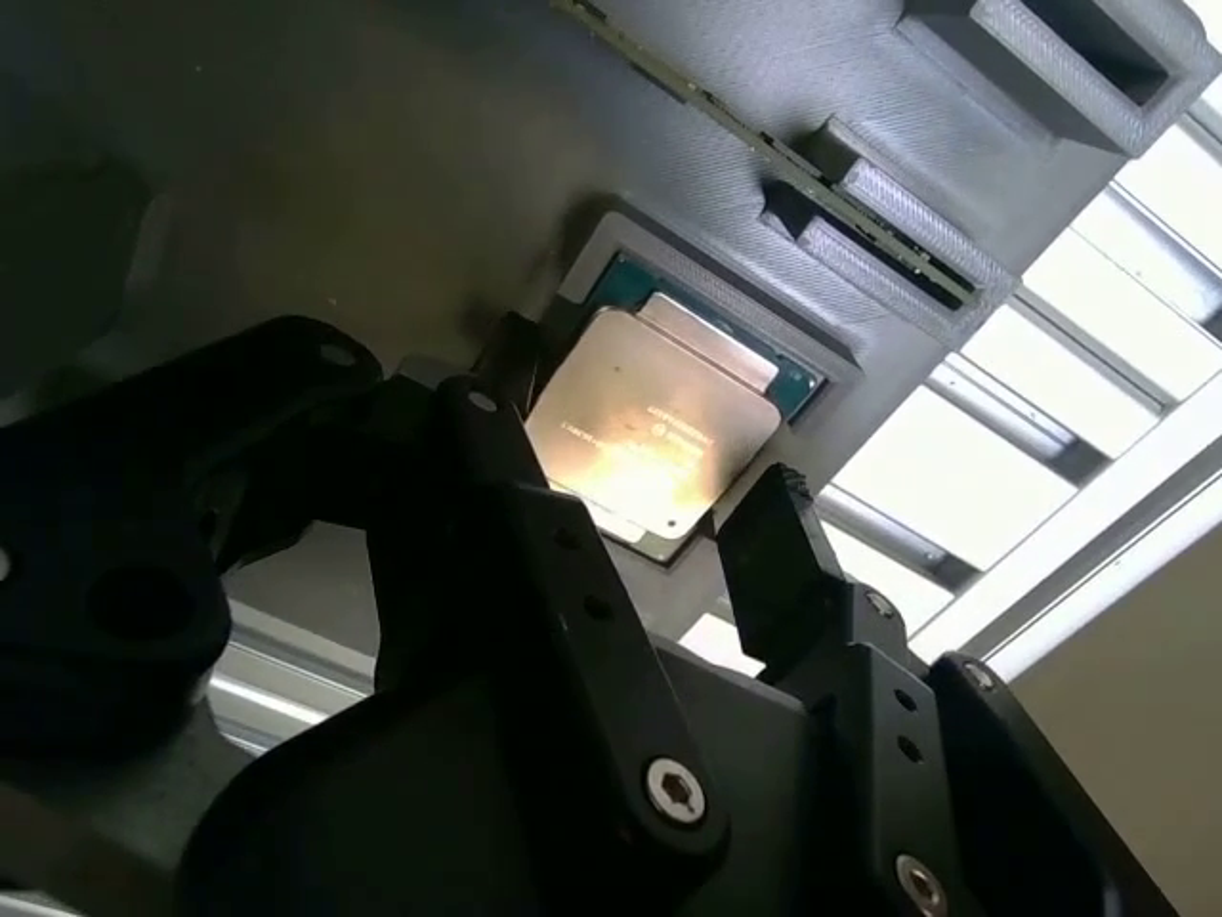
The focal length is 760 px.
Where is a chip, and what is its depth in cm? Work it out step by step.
Location: (655, 423)
Opposite edges: (554, 372), (723, 492)
Size in pixels = √((723 - 554)² + (492 - 372)²) = 207 px
Real size ≈ 4.2 cm
Depth = focal length × real size / size in pixels = 760 × 4.2 / 207 = 15.4 cm
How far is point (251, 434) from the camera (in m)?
0.089
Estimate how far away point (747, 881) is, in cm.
6.6
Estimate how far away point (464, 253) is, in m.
0.140
